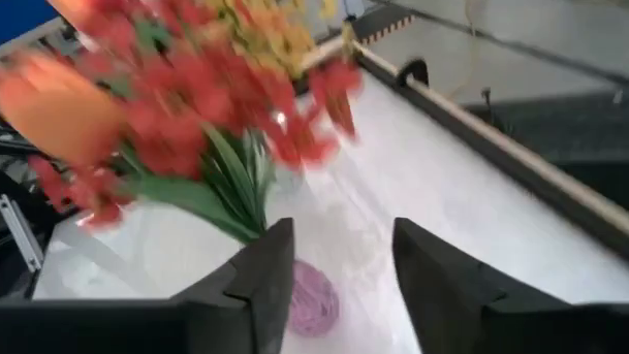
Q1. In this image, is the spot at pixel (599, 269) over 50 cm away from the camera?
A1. no

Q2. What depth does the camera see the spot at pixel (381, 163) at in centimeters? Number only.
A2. 50.8

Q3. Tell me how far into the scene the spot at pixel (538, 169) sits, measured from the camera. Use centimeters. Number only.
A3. 39.6

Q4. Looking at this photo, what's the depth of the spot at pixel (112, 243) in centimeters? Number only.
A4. 58.8

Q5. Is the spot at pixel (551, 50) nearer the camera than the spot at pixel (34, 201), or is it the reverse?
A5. spot at pixel (34, 201)

